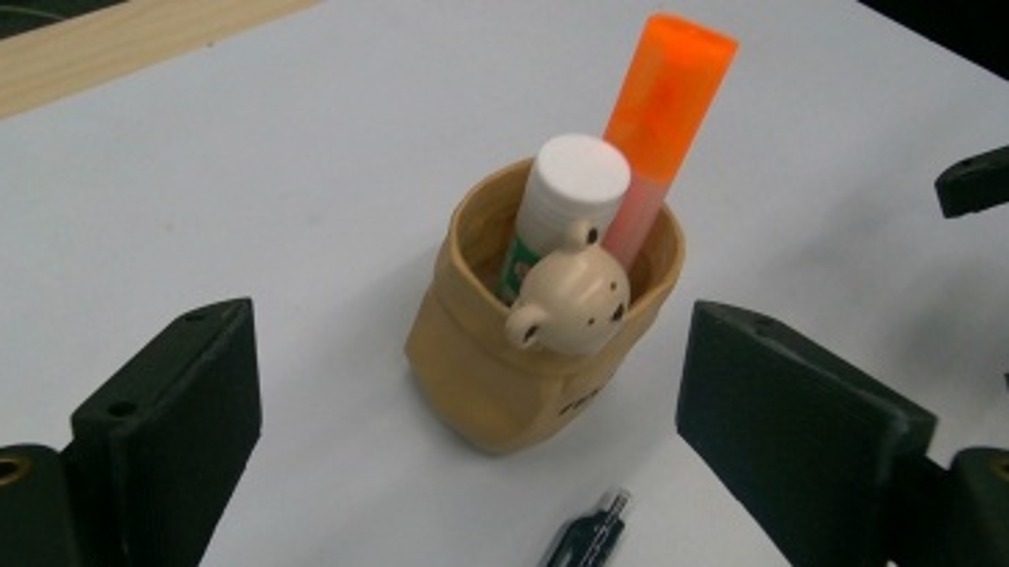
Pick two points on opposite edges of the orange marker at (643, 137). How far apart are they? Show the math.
Real size ≈ 2.3 cm
Edges: (610, 123), (683, 154)
Size in the image = √((683 - 610)² + (154 - 123)²) = 79 px
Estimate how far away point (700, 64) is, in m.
0.154
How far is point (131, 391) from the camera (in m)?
0.076
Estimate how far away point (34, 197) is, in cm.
27.1
